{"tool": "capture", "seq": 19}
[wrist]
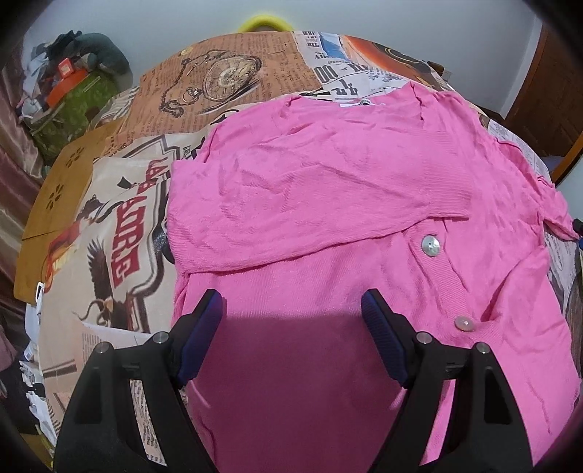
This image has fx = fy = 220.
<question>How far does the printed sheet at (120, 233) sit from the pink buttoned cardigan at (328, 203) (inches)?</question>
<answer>7.2</answer>
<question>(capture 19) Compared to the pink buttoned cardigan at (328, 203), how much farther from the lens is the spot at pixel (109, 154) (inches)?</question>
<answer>5.8</answer>
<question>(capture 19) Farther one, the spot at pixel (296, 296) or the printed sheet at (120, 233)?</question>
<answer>printed sheet at (120, 233)</answer>
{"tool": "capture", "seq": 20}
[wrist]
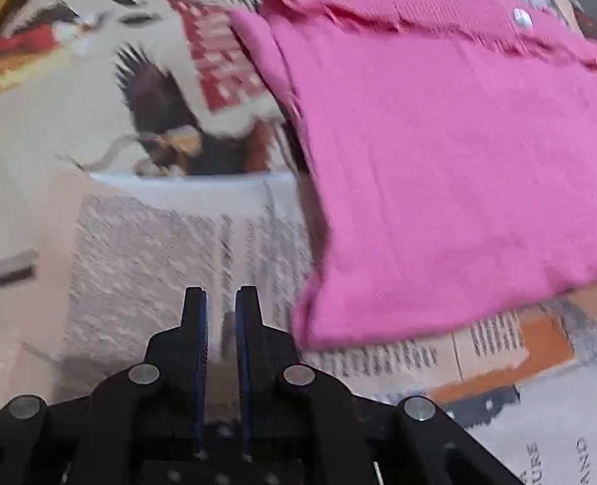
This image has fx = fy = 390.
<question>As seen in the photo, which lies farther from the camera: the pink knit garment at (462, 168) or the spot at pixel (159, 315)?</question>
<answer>pink knit garment at (462, 168)</answer>
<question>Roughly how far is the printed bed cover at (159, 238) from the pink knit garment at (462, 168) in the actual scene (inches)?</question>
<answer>5.7</answer>
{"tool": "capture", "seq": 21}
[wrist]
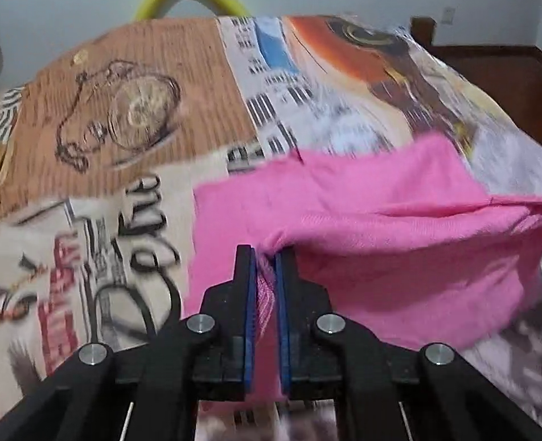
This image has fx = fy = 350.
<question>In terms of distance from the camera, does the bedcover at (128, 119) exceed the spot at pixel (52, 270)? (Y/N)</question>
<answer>Y.</answer>
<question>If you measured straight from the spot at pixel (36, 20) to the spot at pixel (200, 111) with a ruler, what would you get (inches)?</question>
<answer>47.9</answer>
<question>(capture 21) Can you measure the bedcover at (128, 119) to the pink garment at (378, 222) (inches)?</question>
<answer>18.4</answer>
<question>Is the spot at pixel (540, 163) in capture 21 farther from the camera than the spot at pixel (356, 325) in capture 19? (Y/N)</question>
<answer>Y.</answer>
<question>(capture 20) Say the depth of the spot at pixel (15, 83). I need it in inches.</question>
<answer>6.4</answer>
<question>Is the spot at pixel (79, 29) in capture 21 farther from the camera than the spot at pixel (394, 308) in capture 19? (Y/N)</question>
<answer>Y.</answer>
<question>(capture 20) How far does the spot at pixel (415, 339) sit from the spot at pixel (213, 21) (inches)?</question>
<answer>8.2</answer>
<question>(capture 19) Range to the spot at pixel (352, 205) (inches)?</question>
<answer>5.4</answer>
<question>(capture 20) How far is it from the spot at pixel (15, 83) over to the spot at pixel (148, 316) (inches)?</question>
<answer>6.1</answer>
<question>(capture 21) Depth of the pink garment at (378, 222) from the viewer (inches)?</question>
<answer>5.9</answer>
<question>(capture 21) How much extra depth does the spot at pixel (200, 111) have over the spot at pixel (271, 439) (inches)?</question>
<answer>10.8</answer>
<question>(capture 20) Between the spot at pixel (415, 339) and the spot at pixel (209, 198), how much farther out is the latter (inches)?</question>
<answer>1.1</answer>
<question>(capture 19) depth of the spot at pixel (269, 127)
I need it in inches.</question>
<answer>8.0</answer>
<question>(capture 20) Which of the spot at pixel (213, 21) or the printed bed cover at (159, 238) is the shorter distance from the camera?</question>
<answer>printed bed cover at (159, 238)</answer>
